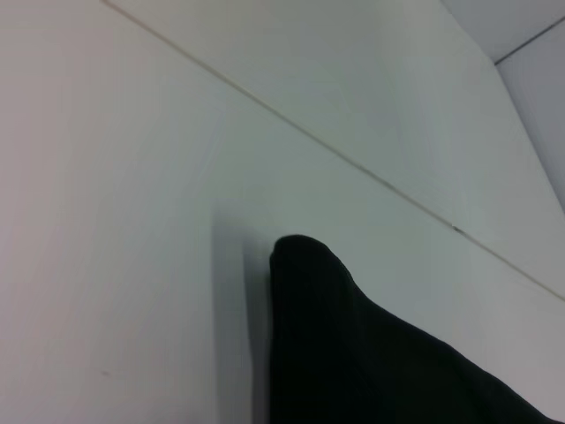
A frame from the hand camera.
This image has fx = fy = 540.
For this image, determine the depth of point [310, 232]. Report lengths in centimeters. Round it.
31 cm

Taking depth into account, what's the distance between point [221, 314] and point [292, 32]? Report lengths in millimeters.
270 mm

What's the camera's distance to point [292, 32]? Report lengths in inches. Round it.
17 in

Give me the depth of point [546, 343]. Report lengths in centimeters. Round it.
52 cm

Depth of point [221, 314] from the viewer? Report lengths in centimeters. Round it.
23 cm

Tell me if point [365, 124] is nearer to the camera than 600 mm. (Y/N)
Y

